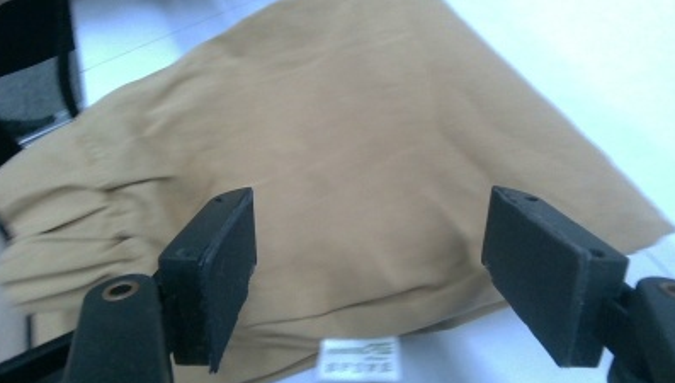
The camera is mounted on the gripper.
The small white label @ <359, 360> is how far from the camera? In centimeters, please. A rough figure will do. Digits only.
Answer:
14
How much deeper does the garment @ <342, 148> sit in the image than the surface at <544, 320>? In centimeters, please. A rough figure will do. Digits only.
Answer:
10
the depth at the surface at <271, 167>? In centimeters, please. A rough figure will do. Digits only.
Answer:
18
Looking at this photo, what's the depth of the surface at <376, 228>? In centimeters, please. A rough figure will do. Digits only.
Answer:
16
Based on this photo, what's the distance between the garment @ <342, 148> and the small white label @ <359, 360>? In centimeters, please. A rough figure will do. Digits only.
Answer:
9
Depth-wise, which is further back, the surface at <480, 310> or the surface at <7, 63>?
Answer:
surface at <7, 63>
